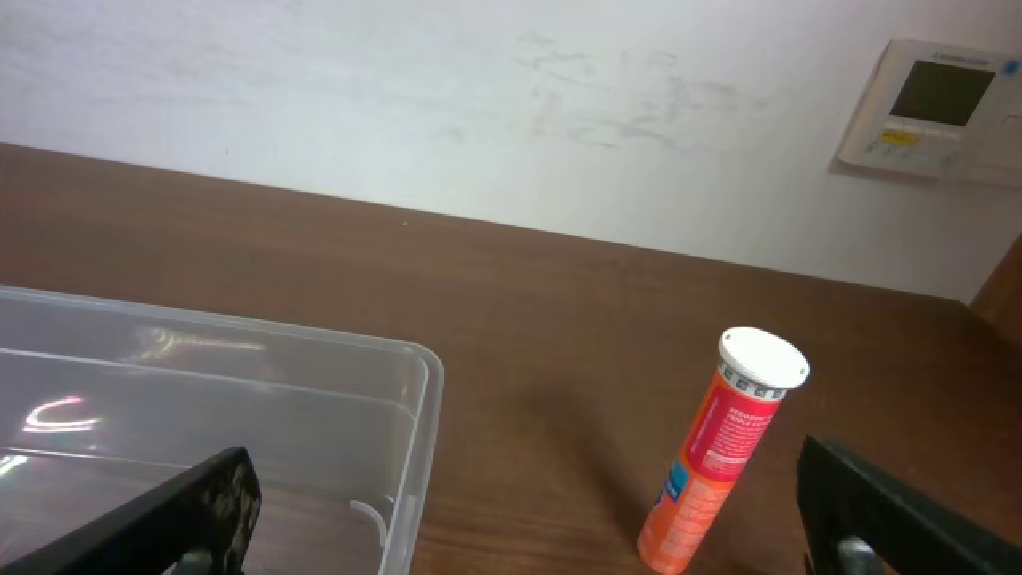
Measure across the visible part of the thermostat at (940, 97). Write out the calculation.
Real size: about 13.7 cm
Endpoints: (928, 176), (948, 47)
Size in the image = sqrt((948 - 928)^2 + (176 - 47)^2) = 131 px
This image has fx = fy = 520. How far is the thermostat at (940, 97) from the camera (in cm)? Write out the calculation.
Distance from the camera = focal length * real size / size in the image = 520 * 13.7 / 131 = 54.4 cm
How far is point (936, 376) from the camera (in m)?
0.486
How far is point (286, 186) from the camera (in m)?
0.634
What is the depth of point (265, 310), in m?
0.412
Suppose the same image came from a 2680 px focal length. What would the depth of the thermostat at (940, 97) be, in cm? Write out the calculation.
Distance from the camera = focal length * real size / size in the image = 2680 * 13.7 / 131 = 280.3 cm
